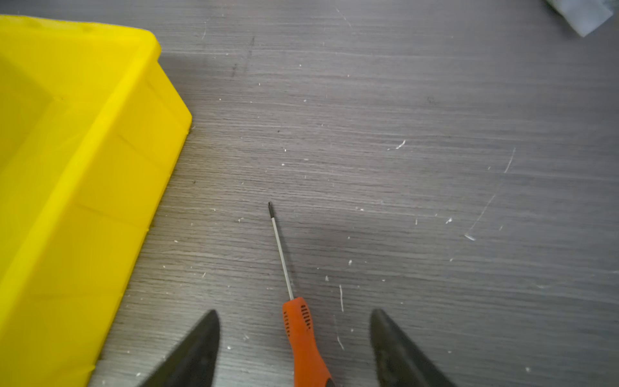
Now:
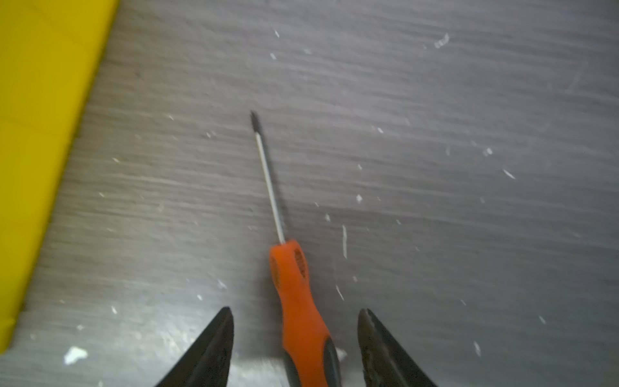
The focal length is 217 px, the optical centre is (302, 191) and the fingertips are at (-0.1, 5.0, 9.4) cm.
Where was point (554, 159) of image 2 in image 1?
[505, 223]
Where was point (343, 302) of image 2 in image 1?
[343, 352]
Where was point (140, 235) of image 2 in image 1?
[187, 296]
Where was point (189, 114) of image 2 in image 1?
[226, 206]
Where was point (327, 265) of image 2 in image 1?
[329, 318]
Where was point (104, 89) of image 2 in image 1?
[172, 194]
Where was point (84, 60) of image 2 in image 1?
[162, 177]
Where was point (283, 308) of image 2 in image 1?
[293, 354]
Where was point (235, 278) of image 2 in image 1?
[256, 331]
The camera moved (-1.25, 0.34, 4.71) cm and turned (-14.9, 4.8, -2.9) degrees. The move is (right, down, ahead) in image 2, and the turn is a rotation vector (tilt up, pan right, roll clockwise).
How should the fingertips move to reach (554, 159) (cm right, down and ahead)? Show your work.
Match in image 1: (505, 223)
Lens distortion: small
Without the rotation = (505, 223) rotated by (14.9, -4.8, 2.9) degrees = (471, 175)
Shift in x = 471 − 554 = -83 px
Pixels from centre = 471 − 302 = 169 px
Depth = (focal length × move right − pixels from centre × move ahead) / shift = (217 × (-1.25) − 169 × 4.71) / (-83) = (-271.25 − 795.99) / (-83) = -1067.24 / (-83) = 12.9 cm
Right of the camera = (x − centre x) × depth / focal length = (554 − 302) × 12.9 / 217 = 15.0 cm
Down from the camera = (y − centre y) × depth / focal length = (159 − 191) × 12.9 / 217 = -1.9 cm
Offset = (right, down, depth) − fingertips = (15.0, -1.9, 12.9) − (-0.1, 5.0, 9.4) = (15.1, -6.9, 3.5) cm
Is that point where the fingertips would close? no
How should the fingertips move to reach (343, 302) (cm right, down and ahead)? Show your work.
Match in image 1: (343, 352)
Lens distortion: small
Without the rotation = (343, 352) rotated by (14.9, -4.8, 2.9) degrees = (314, 277)
Shift in x = 314 − 343 = -29 px
Pixels from centre = 314 − 302 = 12 px
Depth = (focal length × move right − pixels from centre × move ahead) / shift = (217 × (-1.25) − 12 × 4.71) / (-29) = (-271.25 − 56.52) / (-29) = -327.77 / (-29) = 11.3 cm
Right of the camera ≈ 2.1 cm
Down from the camera ≈ 5.4 cm
Offset = (right, down, depth) − fingertips = (2.1, 5.4, 11.3) − (-0.1, 5.0, 9.4) = (2.2, 0.4, 1.9) cm
Is that point where the fingertips would close? maybe
